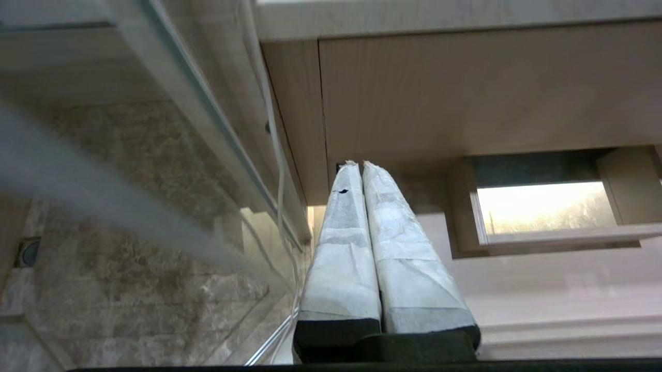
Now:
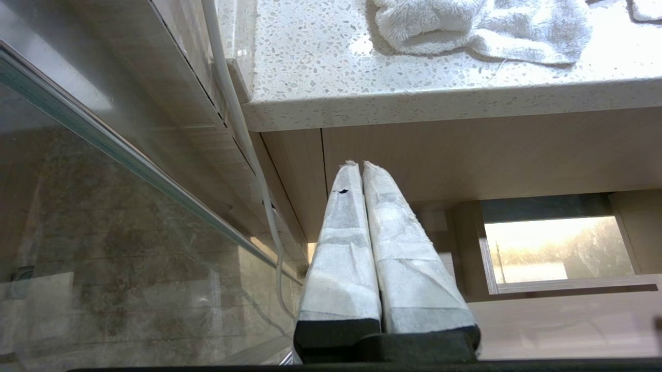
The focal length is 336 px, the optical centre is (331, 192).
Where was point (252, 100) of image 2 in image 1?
[257, 0]
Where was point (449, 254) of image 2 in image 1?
[442, 214]
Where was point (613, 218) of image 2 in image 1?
[601, 184]
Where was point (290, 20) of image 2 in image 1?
out of view
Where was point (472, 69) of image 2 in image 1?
out of view
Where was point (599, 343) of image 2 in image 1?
[585, 297]
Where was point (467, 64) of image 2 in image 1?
out of view
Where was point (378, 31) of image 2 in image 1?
out of view
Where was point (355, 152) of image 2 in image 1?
[349, 84]
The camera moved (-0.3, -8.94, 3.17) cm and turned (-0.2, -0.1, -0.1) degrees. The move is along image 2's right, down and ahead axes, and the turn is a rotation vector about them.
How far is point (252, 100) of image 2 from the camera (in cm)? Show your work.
Same point in image 1: (257, 0)
Lens distortion: small
Corrected for the turn = (257, 0) rotated by (0.2, 0.1, 0.1) degrees = (258, -2)
Parallax in y = -2 − 100 = -102 px
Pixels from centre = -2 − 192 = -194 px
Depth = (focal length × move down − pixels from centre × move ahead) ÷ parallax = (336 × (-8.94) − (-194) × 3.17) ÷ (-102) = (-3003.84 − (-614.98)) ÷ (-102) = -2388.86 ÷ (-102) = 23.4 cm
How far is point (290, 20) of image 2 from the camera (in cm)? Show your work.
Same point in image 1: out of view, so can't triangulate
Depth ≈ 25.5 cm
